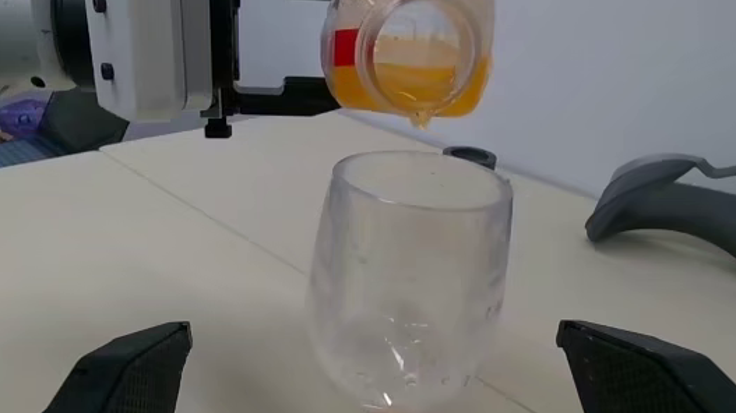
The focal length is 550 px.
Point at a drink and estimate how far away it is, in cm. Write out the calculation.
Location: (419, 84)
Opposite edges: (322, 44), (490, 59)
Size in pixels = √((490 - 322)² + (59 - 44)²) = 169 px
Physical size ≈ 5.4 cm
Distance = focal length · physical size / size in pixels = 550 · 5.4 / 169 = 17.6 cm
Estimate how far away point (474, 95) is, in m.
0.174
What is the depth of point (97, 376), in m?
0.073
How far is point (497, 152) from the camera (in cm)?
67.8
